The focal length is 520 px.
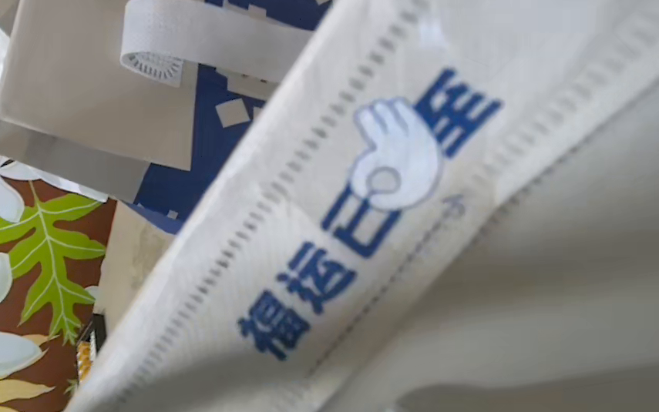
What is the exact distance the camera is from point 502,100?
75 millimetres

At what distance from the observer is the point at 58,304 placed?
0.732 metres

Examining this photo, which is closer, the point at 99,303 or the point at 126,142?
the point at 126,142

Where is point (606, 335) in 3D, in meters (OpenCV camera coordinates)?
(0.041, 0.019, 0.095)

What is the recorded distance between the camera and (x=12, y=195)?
0.679 m

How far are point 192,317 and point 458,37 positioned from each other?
0.181ft

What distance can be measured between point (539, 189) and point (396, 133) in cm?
2.1

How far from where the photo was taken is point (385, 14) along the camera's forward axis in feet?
0.228

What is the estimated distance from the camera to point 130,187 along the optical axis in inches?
10.27

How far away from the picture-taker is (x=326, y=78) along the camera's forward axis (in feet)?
0.238

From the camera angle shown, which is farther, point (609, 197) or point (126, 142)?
point (126, 142)

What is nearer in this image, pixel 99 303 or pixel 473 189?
pixel 473 189

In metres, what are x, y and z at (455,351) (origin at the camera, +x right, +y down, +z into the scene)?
(0.019, 0.022, 0.093)

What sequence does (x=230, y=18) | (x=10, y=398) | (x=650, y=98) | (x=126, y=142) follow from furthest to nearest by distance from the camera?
1. (x=10, y=398)
2. (x=230, y=18)
3. (x=126, y=142)
4. (x=650, y=98)

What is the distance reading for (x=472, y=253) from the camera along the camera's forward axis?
85mm

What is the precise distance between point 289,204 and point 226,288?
17 millimetres

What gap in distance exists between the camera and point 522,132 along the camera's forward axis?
78 mm

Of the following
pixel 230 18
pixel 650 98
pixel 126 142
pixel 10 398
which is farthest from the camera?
pixel 10 398

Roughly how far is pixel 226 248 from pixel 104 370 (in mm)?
34

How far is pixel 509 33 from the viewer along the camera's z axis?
71 millimetres

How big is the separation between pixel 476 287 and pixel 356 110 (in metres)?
0.033

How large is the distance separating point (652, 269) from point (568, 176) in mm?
21

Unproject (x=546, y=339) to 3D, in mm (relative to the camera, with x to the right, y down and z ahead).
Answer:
(32, 20, 95)
